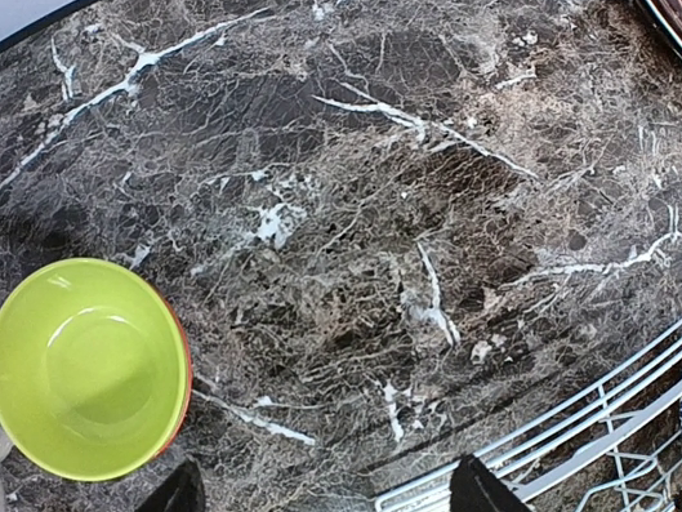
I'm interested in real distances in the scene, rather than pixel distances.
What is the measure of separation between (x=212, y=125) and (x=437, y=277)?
0.183 m

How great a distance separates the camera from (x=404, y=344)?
0.277 metres

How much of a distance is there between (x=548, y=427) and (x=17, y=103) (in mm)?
476

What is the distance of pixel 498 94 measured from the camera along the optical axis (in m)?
0.307

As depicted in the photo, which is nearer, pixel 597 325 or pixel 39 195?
pixel 39 195

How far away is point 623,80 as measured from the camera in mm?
323

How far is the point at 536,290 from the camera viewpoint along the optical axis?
0.950ft

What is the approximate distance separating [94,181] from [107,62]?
0.320 ft

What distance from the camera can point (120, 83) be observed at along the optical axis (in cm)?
28.3

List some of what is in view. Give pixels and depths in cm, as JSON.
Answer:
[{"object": "lime bowl", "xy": [85, 369], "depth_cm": 22.0}]

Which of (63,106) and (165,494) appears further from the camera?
(63,106)

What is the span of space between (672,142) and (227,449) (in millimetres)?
445

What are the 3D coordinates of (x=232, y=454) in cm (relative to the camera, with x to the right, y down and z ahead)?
(-6.8, 12.7, 25.8)

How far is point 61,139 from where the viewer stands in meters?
0.274

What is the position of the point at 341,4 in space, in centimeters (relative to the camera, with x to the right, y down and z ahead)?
(0.2, -19.5, 30.6)

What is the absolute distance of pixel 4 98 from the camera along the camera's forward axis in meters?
0.273

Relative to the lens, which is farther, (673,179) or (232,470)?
(673,179)

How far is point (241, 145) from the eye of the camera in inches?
11.21
